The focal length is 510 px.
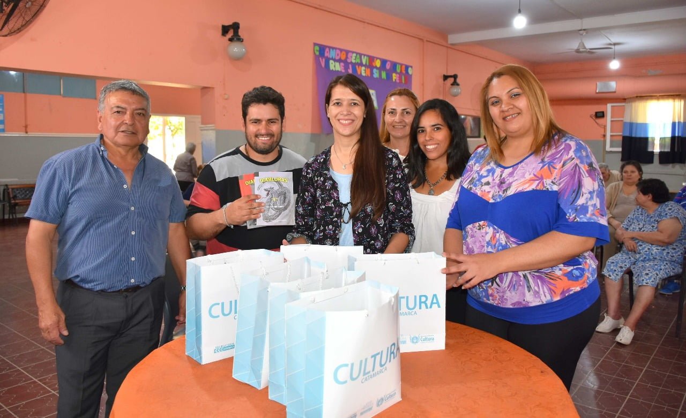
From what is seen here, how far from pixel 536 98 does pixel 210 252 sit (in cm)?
161

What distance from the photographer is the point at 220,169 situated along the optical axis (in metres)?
2.42

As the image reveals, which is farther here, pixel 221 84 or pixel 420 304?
pixel 221 84

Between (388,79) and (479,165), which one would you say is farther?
(388,79)

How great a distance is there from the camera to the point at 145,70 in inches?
224

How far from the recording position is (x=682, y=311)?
4520mm

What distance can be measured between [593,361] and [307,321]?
11.6 feet

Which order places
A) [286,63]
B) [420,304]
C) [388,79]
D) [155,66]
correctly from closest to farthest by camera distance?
[420,304], [155,66], [286,63], [388,79]

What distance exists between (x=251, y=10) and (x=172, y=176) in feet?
16.5

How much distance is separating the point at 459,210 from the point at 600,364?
2.67 m

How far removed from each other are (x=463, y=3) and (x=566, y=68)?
256 inches

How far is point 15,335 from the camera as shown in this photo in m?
4.21

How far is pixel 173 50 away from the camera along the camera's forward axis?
5.91 m

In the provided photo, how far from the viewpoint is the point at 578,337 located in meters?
1.71

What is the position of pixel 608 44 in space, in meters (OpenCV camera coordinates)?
(5.78, -3.60, 11.09)

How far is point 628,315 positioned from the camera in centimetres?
471

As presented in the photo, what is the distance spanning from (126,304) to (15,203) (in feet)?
33.4

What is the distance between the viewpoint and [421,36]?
31.3 feet

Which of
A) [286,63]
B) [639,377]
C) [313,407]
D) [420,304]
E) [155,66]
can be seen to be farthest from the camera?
[286,63]

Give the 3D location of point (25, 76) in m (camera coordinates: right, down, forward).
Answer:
(-6.66, -2.79, 10.67)

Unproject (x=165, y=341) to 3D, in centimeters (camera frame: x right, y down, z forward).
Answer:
(-94, 70, 269)

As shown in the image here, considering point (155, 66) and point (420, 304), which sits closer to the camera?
point (420, 304)

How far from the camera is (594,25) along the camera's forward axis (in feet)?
29.5
